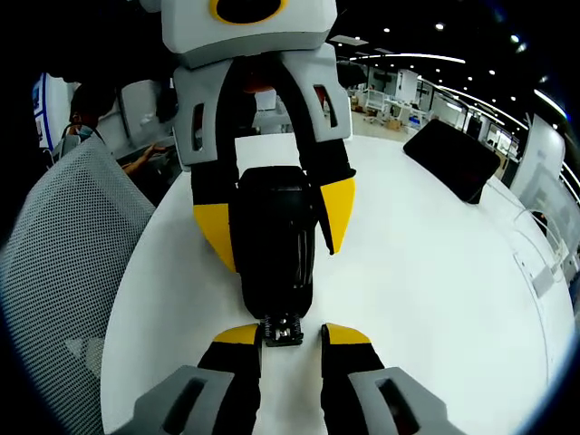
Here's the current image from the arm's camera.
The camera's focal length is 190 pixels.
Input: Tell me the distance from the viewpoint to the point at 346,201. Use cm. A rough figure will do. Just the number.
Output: 11
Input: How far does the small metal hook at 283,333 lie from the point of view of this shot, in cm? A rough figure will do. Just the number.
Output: 11
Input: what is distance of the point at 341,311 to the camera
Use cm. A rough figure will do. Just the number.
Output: 14
